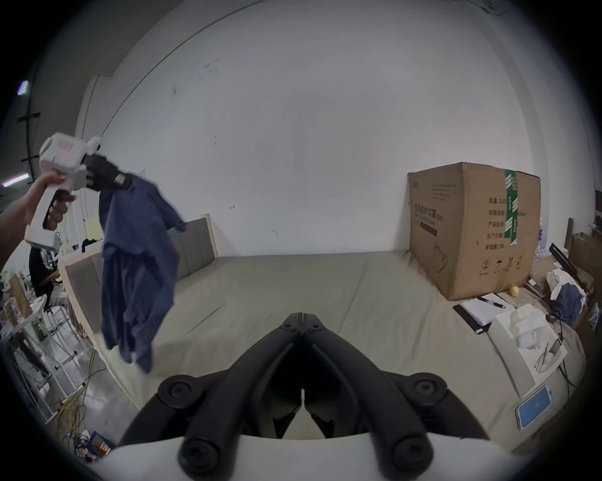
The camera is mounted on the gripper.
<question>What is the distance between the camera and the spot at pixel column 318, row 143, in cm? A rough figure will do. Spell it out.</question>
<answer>One hundred two centimetres.</answer>
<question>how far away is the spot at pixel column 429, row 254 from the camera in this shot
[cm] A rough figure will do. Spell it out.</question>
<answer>Seventy-three centimetres.</answer>
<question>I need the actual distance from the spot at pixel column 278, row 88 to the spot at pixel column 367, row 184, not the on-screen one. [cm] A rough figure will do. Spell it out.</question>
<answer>Ninety-three centimetres.</answer>
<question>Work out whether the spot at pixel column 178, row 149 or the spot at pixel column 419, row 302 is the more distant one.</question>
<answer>The spot at pixel column 178, row 149.</answer>
